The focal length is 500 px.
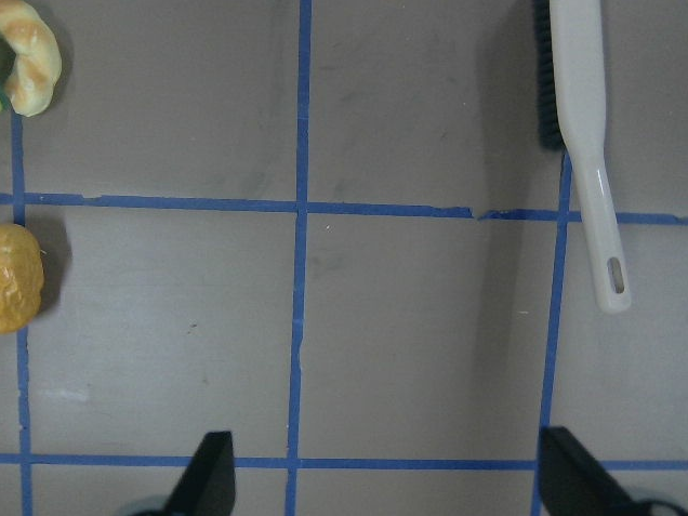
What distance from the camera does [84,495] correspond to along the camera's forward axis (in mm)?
464

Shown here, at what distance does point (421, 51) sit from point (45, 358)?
0.427 m

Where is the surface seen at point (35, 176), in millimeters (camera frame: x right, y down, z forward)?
(-265, -70, 431)

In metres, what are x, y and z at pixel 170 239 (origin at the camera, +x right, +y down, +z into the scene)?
(-0.152, -0.016, 0.441)

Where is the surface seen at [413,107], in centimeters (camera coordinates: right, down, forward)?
(6.0, -13.0, 43.6)

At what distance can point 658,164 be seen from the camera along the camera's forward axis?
0.450 metres

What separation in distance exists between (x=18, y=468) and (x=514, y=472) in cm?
46.2

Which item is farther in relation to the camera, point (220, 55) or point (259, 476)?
point (259, 476)

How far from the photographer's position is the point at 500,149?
17.43 inches

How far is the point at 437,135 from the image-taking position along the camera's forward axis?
1.441ft

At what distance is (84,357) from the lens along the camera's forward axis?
44.9 centimetres

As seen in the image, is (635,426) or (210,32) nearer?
(210,32)

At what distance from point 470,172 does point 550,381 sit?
209mm

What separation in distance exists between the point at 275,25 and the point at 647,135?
0.341m

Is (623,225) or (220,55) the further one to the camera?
(623,225)

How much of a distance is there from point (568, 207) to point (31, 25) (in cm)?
47.0

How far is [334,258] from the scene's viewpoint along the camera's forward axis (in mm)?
448

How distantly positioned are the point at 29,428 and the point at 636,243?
1.898ft

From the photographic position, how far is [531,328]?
46.2 centimetres

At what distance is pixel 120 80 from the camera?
425mm

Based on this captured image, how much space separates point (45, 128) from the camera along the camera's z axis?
1.400ft
